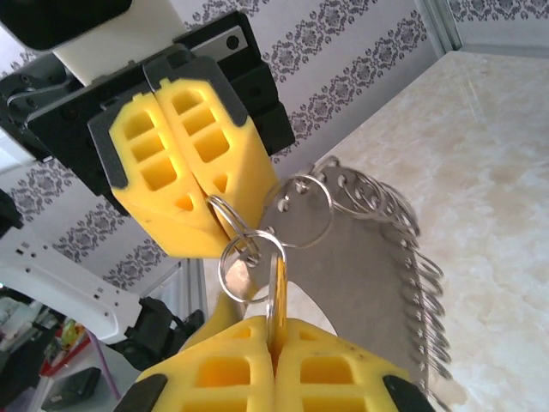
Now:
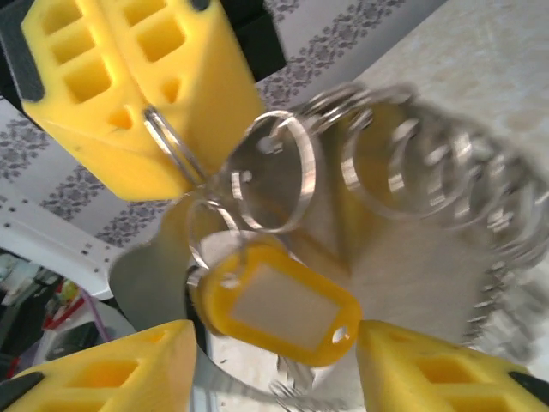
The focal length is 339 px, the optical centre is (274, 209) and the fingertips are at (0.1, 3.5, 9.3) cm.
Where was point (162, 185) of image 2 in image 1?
[210, 249]
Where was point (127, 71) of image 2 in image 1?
[188, 168]
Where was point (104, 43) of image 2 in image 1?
[170, 147]
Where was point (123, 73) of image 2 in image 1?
[185, 169]
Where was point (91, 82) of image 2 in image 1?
[161, 175]
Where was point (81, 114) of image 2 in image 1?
[154, 199]
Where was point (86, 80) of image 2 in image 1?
[157, 173]
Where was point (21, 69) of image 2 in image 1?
[110, 164]
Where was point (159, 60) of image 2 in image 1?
[212, 161]
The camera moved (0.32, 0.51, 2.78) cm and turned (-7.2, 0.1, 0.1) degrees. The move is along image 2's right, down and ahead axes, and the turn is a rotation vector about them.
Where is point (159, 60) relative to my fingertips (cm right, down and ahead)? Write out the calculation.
Match in image 1: (212, 161)
Lens distortion: small
Corrected for the turn = (212, 161) rotated by (7.2, -0.1, -0.1) degrees = (210, 117)
Disparity in y = 117 - 60 = 57 px
Pixels from centre = 117 - 209 = -92 px
Depth = (focal length × move down - pixels from centre × move ahead) / disparity = (339 × 0.51 - (-92) × 2.78) / 57 = (172.89 - (-255.76)) / 57 = 428.65 / 57 = 7.5 cm
Right of the camera = (x - centre x) × depth / focal length = (159 - 274) × 7.5 / 339 = -2.5 cm
Down from the camera = (y - centre y) × depth / focal length = (60 - 209) × 7.5 / 339 = -3.3 cm
Offset = (right, down, depth) - fingertips = (-2.5, -3.3, 7.5) - (0.1, 3.5, 9.3) = (-2.6, -6.8, -1.8) cm
If I closed now, would that point be between the fingertips? no
